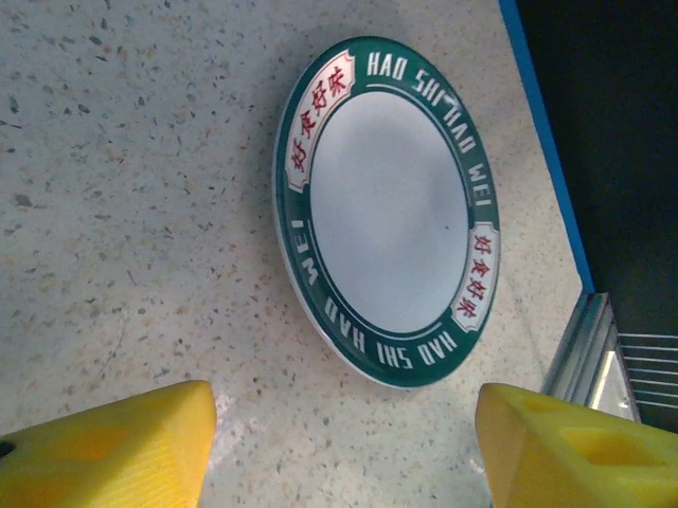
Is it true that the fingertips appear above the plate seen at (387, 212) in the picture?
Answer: No.
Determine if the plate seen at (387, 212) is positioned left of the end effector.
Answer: no
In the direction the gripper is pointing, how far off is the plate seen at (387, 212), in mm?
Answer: 148 mm in the pointing direction.
